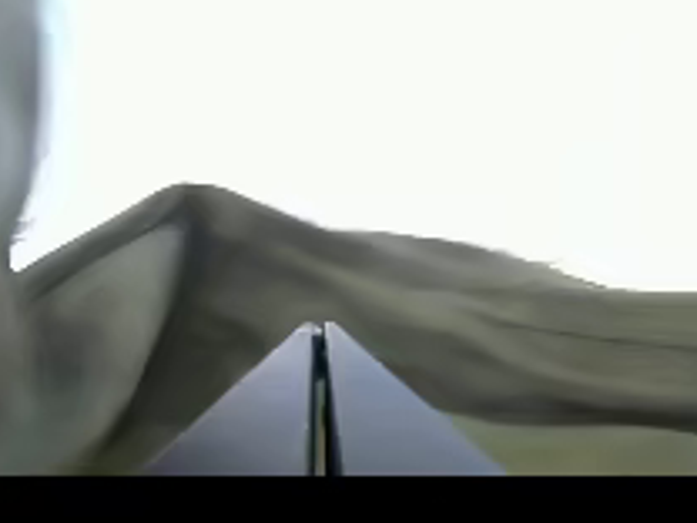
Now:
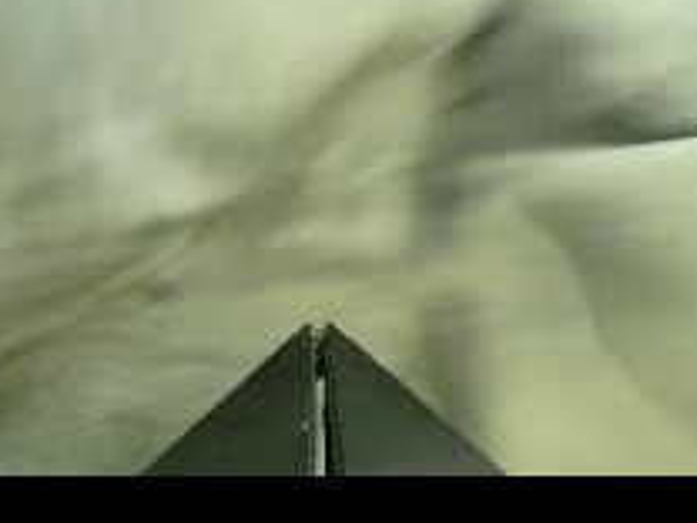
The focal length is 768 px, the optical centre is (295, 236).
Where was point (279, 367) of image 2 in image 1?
on the gripper
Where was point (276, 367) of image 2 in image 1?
on the gripper
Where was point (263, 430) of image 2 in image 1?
on the gripper
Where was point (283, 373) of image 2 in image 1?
on the gripper
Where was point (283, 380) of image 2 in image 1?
on the gripper
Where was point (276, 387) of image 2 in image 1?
on the gripper
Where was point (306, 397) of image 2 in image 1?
on the gripper
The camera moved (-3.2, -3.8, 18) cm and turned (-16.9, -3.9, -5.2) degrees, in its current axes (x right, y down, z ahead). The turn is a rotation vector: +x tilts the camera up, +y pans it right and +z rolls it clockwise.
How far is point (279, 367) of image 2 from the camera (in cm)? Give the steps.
Match in image 1: it moves with the camera, so can't triangulate
Estimated depth: about 16.4 cm
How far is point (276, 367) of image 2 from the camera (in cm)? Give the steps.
Match in image 1: it moves with the camera, so can't triangulate
Estimated depth: about 16.4 cm
